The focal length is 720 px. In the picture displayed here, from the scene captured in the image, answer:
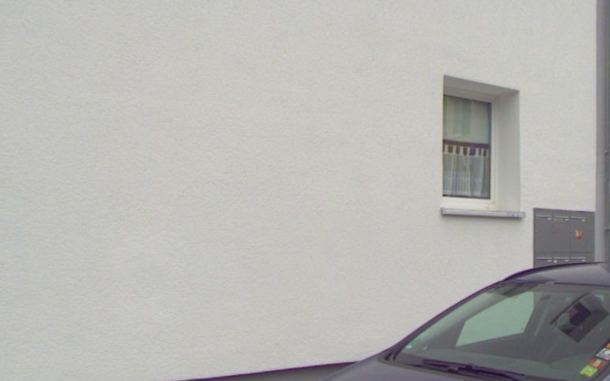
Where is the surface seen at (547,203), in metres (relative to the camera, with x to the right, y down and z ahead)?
(2.65, 0.14, 7.62)

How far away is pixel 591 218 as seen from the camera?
7.95 meters

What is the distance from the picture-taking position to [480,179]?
7873mm

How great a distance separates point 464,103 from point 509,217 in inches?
49.5

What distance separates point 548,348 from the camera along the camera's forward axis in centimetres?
465

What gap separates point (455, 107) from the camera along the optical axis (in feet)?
24.8

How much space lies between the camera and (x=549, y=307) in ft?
15.2

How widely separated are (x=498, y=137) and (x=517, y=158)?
36cm

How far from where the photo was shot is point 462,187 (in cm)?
753

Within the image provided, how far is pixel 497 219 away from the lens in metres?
7.22

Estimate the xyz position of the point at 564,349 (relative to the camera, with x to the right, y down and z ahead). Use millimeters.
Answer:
(1643, 957, 4335)

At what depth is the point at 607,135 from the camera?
26.9ft

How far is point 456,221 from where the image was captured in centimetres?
692

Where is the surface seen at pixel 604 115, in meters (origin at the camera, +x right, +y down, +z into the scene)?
(3.51, -0.85, 8.19)
